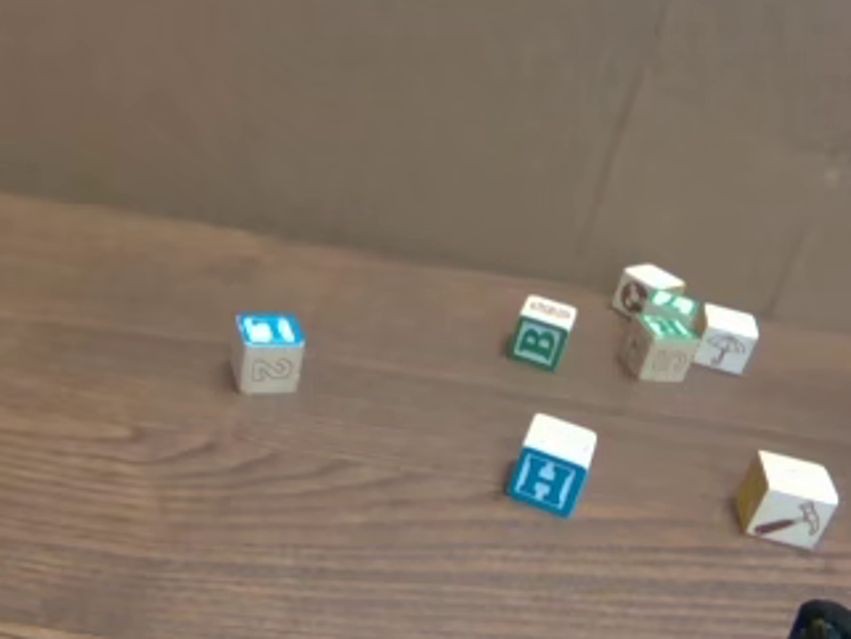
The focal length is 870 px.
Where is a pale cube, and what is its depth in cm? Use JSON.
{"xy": [783, 499], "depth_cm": 38.7}
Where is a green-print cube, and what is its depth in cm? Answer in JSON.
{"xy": [547, 316], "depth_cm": 50.5}
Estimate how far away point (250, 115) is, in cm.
59.1
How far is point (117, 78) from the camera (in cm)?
58.7
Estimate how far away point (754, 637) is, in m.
0.34
